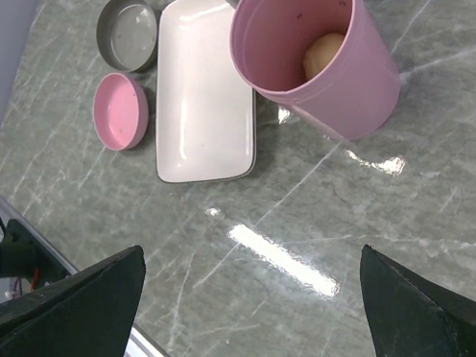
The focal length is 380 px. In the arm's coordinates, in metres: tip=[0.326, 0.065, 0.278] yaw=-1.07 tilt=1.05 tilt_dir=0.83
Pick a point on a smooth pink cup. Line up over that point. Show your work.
Smooth pink cup: pixel (282, 16)
Spot straight below the gripper: (393, 247)
Error right in the picture: about -0.067 m
Error up in the picture: about 0.207 m
Picture right, in the arm's axes = (cos(yaw), sin(yaw)) = (cos(-1.07), sin(-1.07)) = (0.480, -0.877)
Picture up, in the arm's axes = (-sin(yaw), cos(yaw)) = (0.877, 0.480)
Move = error right * picture right + error up * picture up = -0.067 * (0.480, -0.877) + 0.207 * (0.877, 0.480) = (0.149, 0.158) m
New position = tip + move = (0.326, 0.065) + (0.149, 0.158) = (0.475, 0.223) m
Distance to move = sqrt(0.149^2 + 0.158^2) = 0.217 m
Lined up before moving (within 0.02 m)? 0.217 >= 0.02, so no
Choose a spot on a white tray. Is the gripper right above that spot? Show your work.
White tray: pixel (205, 143)
Spot straight below the gripper: (393, 247)
Error right in the picture: about -0.229 m
Error up in the picture: about 0.133 m
Picture right, in the arm's axes = (cos(yaw), sin(yaw)) = (cos(-1.07), sin(-1.07)) = (0.480, -0.877)
Picture up, in the arm's axes = (-sin(yaw), cos(yaw)) = (0.877, 0.480)
Move = error right * picture right + error up * picture up = -0.229 * (0.480, -0.877) + 0.133 * (0.877, 0.480) = (0.007, 0.265) m
New position = tip + move = (0.326, 0.065) + (0.007, 0.265) = (0.333, 0.330) m
Distance to move = sqrt(0.007^2 + 0.265^2) = 0.265 m
Lined up (within 0.02 m)? 0.265 >= 0.02, so no
